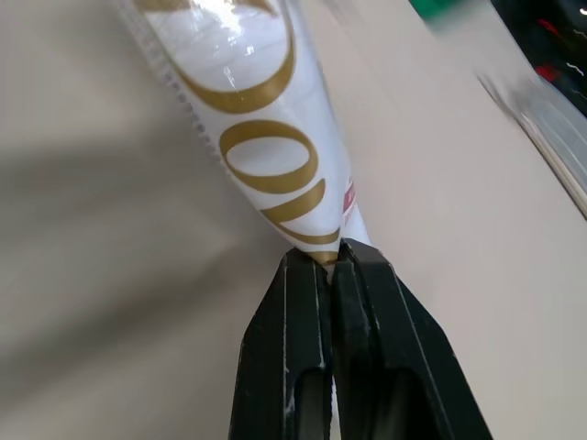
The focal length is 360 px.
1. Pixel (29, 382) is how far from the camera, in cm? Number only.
7.7
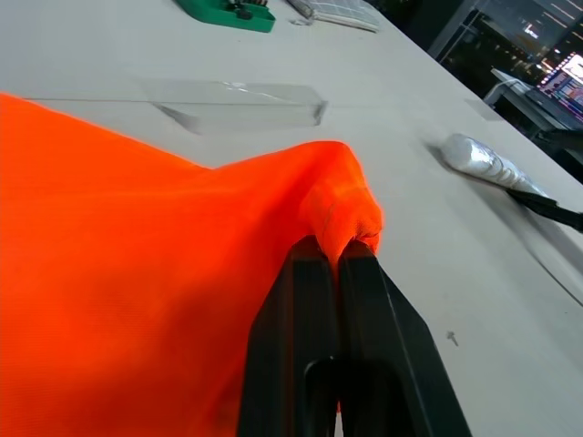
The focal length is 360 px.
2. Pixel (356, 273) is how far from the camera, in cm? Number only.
6.9
